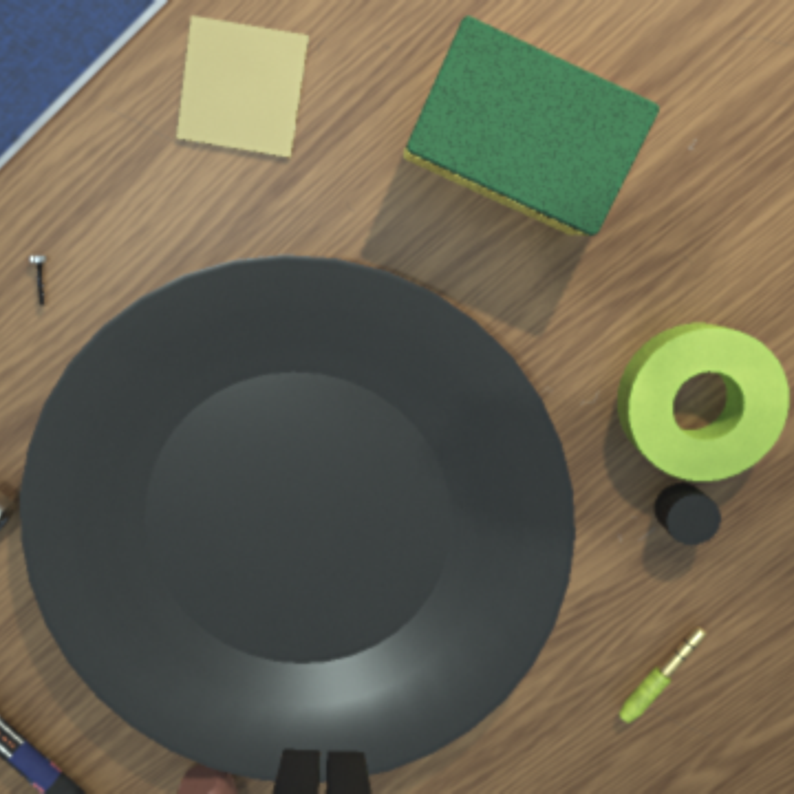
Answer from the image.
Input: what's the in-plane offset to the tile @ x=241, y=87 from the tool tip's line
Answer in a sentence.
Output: Depth aside, aligning with the tile @ x=241, y=87 needs a move of 4.2 centimeters left and 14.3 centimeters up.
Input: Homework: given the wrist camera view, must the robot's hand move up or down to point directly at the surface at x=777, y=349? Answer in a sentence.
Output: In my own camera frame, to point at the surface at x=777, y=349 I have to go up.
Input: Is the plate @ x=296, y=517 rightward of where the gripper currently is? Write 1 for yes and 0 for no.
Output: 0
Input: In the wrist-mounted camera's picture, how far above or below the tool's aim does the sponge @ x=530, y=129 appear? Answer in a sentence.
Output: Seen from the wrist camera, the sponge @ x=530, y=129 sits off the gripper axis vertically, at 12.0 centimeters up.
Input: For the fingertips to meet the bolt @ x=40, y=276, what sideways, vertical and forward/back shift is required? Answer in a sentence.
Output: To bring the fingertips to the bolt @ x=40, y=276, the gripper must move 13.9 centimeters left, 5.9 centimeters up and 28.5 centimeters forward.
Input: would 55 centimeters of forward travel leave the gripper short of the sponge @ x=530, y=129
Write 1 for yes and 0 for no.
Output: 0
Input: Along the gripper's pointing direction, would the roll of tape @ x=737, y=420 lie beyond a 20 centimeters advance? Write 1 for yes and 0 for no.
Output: 1
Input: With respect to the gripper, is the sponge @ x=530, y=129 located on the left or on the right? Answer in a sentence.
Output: Aligning the TCP with the sponge @ x=530, y=129 requires a shift to the right.
